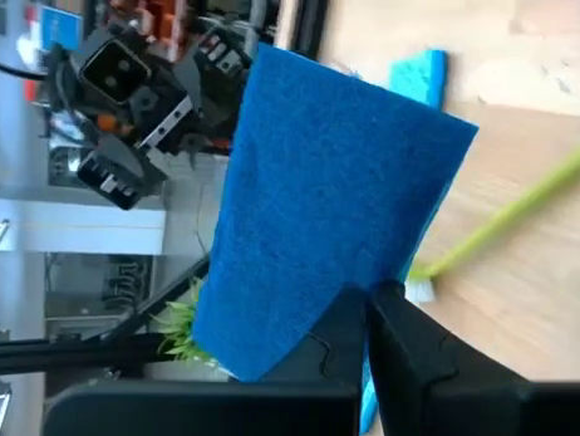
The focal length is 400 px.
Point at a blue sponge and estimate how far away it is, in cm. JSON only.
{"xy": [348, 152], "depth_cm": 10.3}
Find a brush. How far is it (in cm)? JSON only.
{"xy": [421, 294], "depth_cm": 31.9}
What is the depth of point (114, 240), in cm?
470.9
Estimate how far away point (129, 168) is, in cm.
33.1
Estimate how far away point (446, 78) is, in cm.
33.2
